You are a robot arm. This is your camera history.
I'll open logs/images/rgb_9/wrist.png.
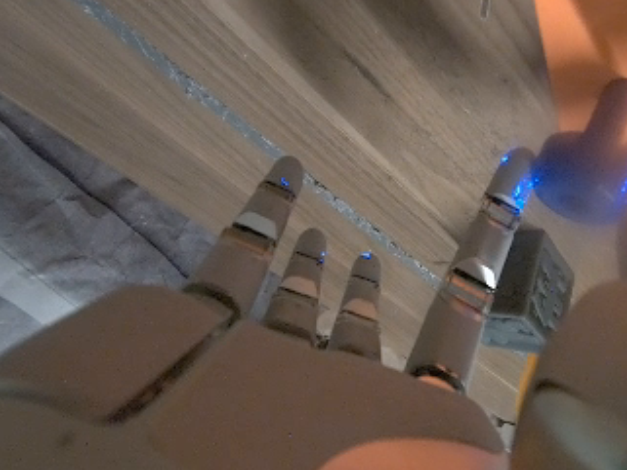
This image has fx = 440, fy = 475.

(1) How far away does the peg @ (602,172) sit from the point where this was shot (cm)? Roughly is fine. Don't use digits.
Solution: Eleven centimetres
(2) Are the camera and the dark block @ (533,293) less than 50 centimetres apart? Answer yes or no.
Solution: Yes
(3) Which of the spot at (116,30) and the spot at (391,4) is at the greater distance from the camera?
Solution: The spot at (116,30)
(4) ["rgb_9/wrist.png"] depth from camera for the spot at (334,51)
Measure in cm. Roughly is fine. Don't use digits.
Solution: Twenty centimetres
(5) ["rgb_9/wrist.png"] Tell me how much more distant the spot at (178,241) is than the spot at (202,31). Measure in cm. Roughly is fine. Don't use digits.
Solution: Thirty centimetres
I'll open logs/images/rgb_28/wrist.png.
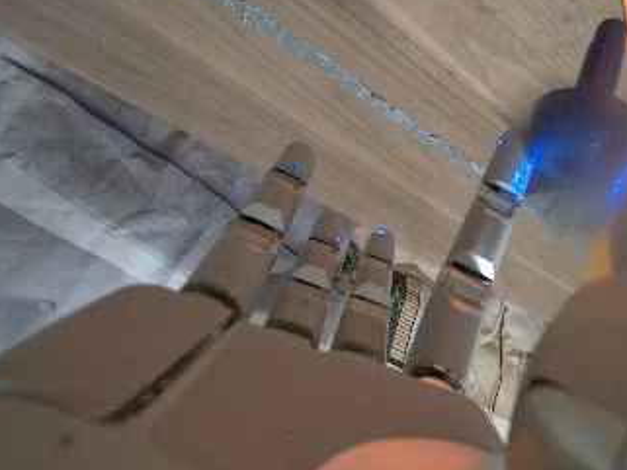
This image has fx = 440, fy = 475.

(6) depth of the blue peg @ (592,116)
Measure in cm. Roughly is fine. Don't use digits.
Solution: Eleven centimetres
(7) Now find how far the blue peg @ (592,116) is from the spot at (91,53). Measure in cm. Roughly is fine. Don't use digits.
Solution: Forty-two centimetres
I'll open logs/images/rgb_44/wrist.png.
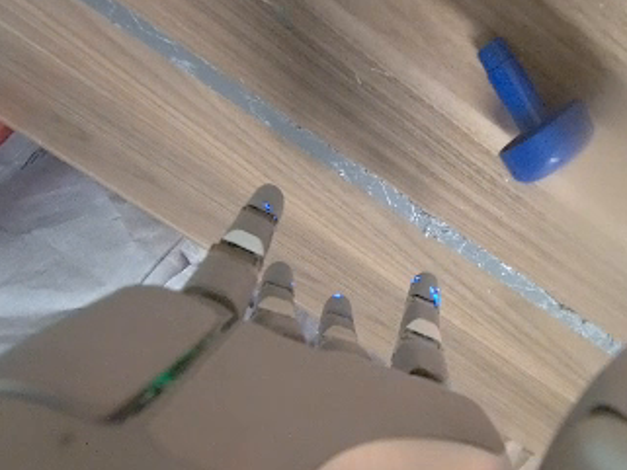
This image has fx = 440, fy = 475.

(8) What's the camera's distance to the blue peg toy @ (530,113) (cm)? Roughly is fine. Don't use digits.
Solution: Fifteen centimetres
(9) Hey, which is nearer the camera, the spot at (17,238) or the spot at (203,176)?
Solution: The spot at (203,176)
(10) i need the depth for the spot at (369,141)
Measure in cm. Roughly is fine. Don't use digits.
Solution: Twenty-three centimetres
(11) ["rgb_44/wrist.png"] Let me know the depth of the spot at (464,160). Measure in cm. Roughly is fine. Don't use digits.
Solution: Twenty centimetres
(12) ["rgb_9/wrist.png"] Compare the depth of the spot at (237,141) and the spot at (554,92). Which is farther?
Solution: The spot at (237,141)
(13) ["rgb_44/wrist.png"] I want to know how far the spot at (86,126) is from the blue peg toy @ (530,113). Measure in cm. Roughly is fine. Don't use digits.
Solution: Thirty-five centimetres
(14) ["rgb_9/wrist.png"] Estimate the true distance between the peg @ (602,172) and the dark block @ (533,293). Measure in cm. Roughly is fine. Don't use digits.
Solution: Thirteen centimetres
